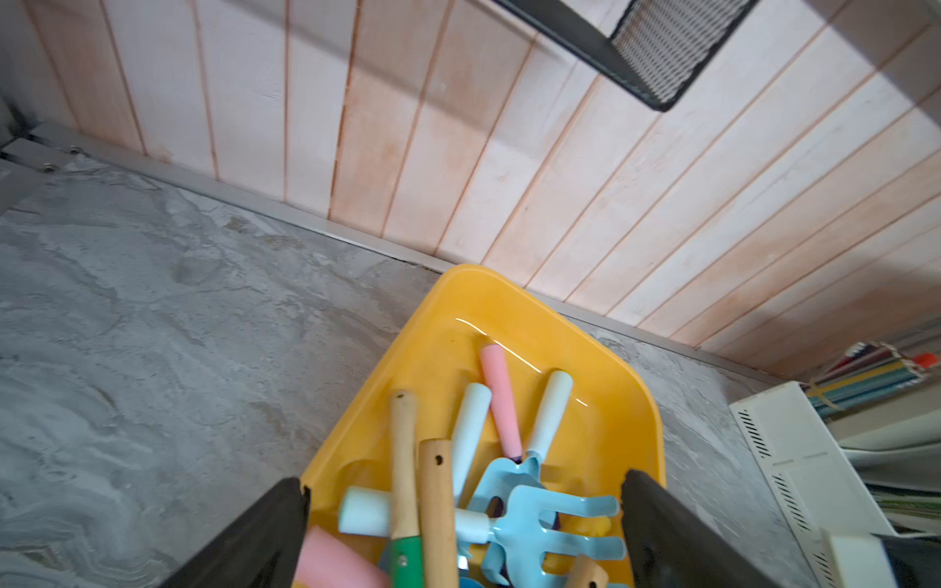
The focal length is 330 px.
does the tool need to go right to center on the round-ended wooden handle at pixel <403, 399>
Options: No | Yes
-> No
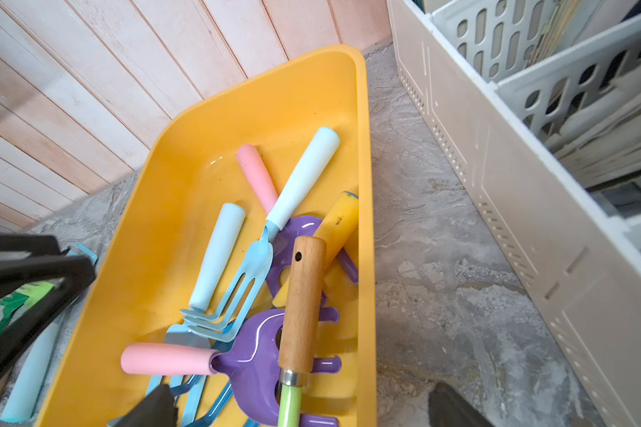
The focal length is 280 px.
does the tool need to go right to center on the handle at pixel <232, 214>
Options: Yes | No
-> No
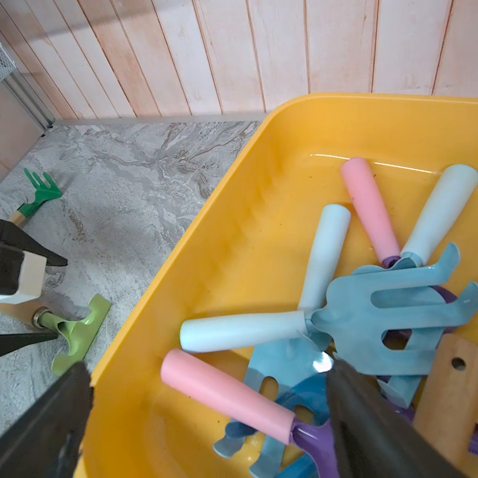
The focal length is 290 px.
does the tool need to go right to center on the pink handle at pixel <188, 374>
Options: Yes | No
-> No
